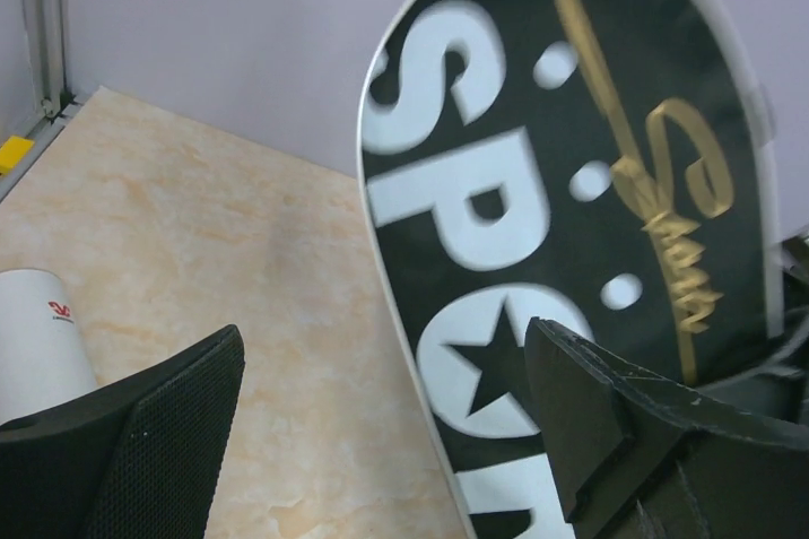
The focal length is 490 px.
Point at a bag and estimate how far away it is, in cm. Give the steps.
Location: (571, 189)
Edges: (382, 276), (774, 242)
Size in the image = √((774 − 382)² + (276 − 242)²) = 393 px
True size ≈ 22.7 cm
Distance = focal length × true size ÷ size in the image = 490 × 22.7 ÷ 393 = 28.3 cm
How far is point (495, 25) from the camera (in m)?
0.29
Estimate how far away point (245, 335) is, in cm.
48.1
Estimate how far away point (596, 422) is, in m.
0.10
